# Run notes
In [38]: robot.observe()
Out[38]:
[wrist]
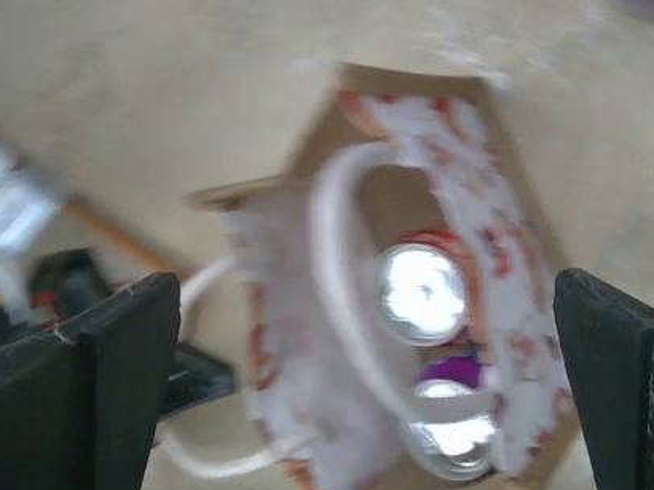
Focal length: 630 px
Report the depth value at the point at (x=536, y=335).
Approximately 0.318 m

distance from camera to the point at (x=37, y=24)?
Approximately 0.690 m

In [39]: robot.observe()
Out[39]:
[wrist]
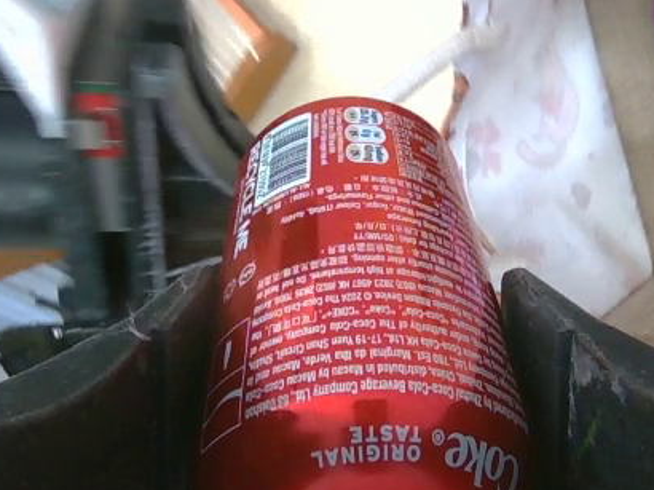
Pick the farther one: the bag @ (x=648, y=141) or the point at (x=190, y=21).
The bag @ (x=648, y=141)

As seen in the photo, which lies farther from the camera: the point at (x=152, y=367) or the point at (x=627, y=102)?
The point at (x=627, y=102)

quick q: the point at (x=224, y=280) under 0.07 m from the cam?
No

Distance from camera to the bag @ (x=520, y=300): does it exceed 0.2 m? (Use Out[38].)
Yes

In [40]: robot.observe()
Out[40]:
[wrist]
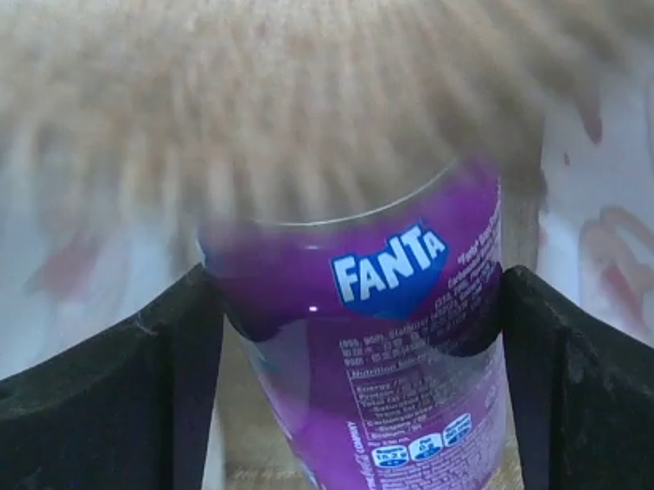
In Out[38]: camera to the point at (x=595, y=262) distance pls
Approximately 0.380 m

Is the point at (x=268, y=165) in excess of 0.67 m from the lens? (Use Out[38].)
No

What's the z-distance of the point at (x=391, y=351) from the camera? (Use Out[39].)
Approximately 0.099 m

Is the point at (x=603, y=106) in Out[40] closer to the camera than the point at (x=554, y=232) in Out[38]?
Yes

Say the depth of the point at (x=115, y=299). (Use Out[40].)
Approximately 0.216 m

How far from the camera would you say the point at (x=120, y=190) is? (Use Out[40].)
Approximately 0.195 m

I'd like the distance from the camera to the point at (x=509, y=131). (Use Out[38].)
Approximately 0.400 m

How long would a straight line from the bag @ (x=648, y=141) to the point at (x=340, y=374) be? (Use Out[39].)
Approximately 0.301 m

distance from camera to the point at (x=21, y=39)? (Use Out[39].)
Approximately 0.143 m

